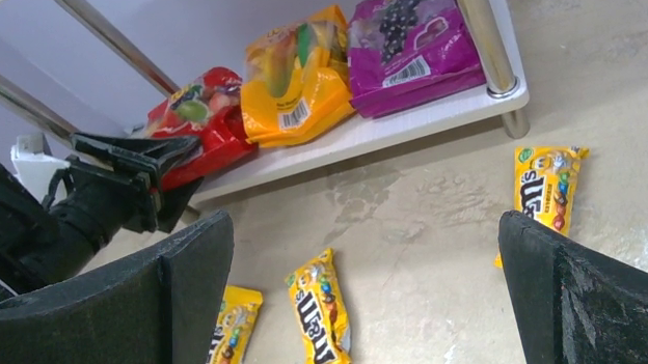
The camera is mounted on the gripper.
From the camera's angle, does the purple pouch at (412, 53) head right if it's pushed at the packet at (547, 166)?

yes

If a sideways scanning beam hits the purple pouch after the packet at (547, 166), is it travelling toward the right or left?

left

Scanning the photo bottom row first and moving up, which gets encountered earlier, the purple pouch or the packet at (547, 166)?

the packet

